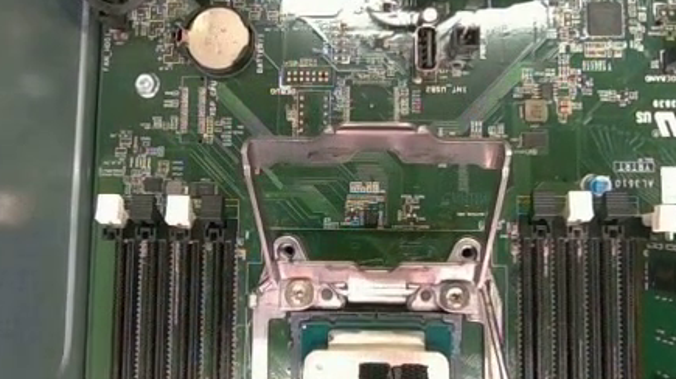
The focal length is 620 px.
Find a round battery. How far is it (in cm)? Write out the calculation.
Location: (218, 41)
Edge pixels: (196, 14), (241, 67)
Span in the image = √((241 − 196)² + (67 − 14)²) = 70 px
Real span ≈ 2.2 cm
Distance = focal length × real span / span in the image = 620 × 2.2 / 70 = 19.5 cm
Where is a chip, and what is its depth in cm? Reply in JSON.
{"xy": [331, 361], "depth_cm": 18.0}
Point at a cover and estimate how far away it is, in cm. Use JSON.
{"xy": [379, 148], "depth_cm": 19.1}
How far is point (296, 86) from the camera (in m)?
0.196
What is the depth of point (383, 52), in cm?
19.7
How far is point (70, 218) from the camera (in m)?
0.187
